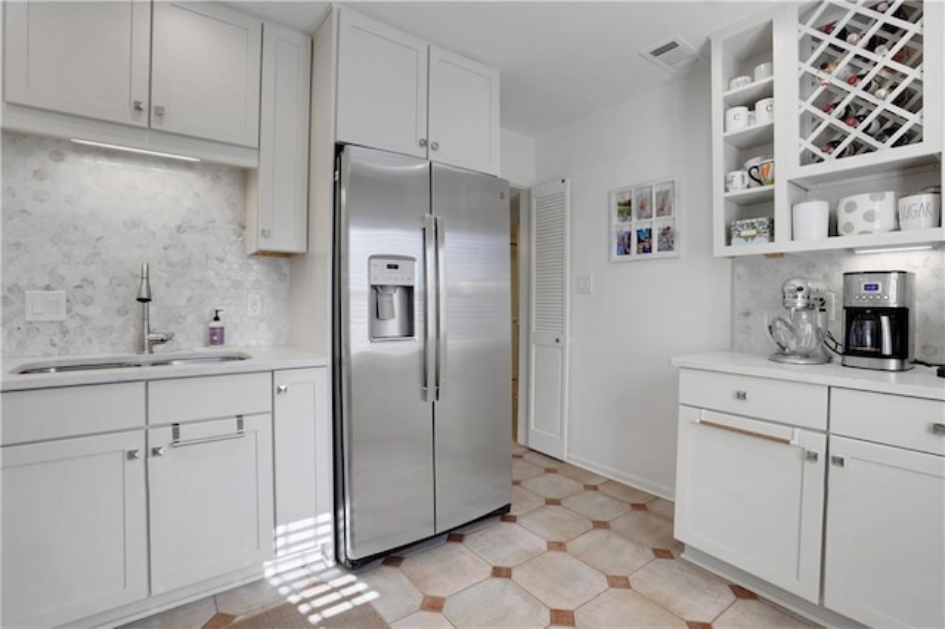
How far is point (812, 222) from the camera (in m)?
1.90
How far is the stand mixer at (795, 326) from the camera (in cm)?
195.9
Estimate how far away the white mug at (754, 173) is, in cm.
213.3
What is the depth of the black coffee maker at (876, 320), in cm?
175.6
